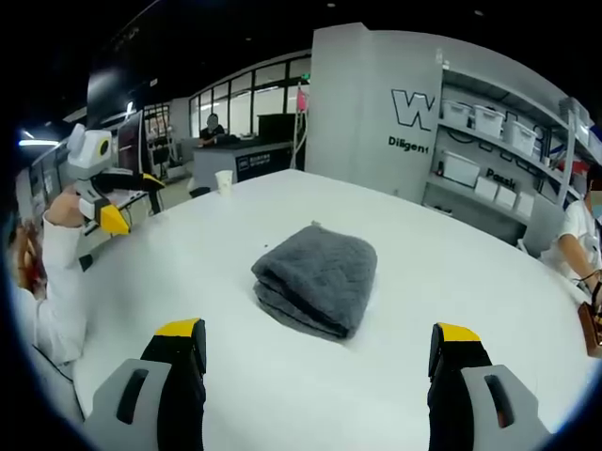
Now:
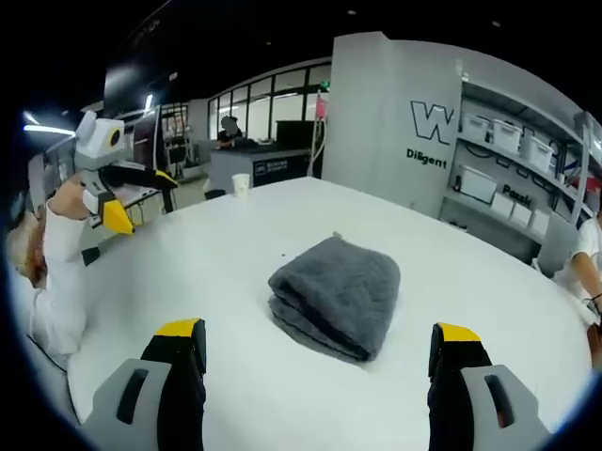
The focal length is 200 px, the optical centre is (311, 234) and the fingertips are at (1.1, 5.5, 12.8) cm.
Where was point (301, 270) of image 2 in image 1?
[282, 258]
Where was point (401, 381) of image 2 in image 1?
[381, 357]
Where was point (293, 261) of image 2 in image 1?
[274, 250]
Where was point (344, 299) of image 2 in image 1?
[322, 281]
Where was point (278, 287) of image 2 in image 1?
[262, 273]
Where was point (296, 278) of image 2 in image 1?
[277, 265]
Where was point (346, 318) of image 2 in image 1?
[324, 298]
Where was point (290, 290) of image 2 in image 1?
[272, 276]
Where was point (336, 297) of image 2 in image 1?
[314, 279]
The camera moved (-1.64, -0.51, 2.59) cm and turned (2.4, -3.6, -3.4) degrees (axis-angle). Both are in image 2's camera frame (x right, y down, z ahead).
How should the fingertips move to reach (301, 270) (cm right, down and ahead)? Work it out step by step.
In image 1: (282, 258)
Lens distortion: small
Corrected for the turn = (282, 258) rotated by (-2.4, 3.6, 3.4) degrees = (293, 265)
Shift in x = 293 − 301 = -8 px, too small to triangulate
Depth by eye ≈ 29.3 cm
Right of the camera ≈ -1.5 cm
Down from the camera ≈ 5.5 cm
From the fingertips = (right, down, depth) − fingertips = (-1.5, 5.5, 29.3) − (1.1, 5.5, 12.8) = (-2.6, 0.0, 16.5) cm
Between the fingers? no
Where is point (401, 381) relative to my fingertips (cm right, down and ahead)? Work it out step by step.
In image 1: (381, 357)
Lens distortion: too large to triangulate
Depth by eye ≈ 19.9 cm
Right of the camera ≈ 12.3 cm
Down from the camera ≈ 20.3 cm
From the fingertips = (right, down, depth) − fingertips = (12.3, 20.3, 19.9) − (1.1, 5.5, 12.8) = (11.2, 14.8, 7.1) cm
Between the fingers? no
